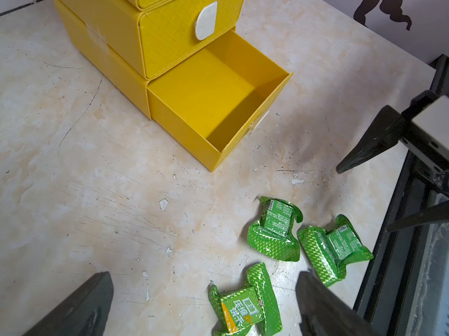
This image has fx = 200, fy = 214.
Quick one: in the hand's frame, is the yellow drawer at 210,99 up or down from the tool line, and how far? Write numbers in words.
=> Up four centimetres
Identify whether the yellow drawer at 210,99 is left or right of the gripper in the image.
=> Right
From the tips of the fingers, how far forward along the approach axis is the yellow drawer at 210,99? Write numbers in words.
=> Thirty centimetres
